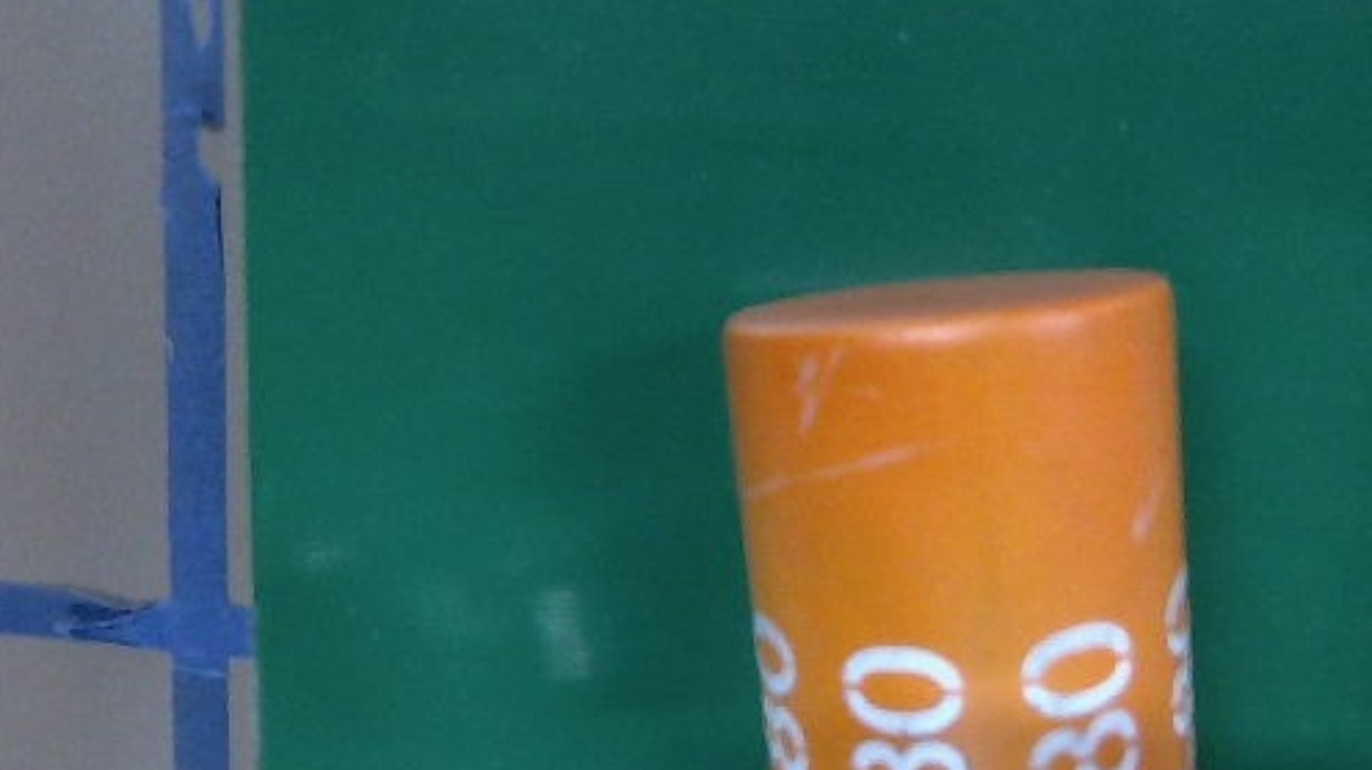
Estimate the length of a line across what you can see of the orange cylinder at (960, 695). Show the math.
Real span ~ 4.5 cm
Endpoints: (766, 706), (1188, 684)
Span in pixels = sqrt((1188 - 766)**2 + (706 - 684)**2) = 423 px
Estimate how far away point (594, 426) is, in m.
0.152
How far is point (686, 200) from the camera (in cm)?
14.7
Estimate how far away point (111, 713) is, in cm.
23.2
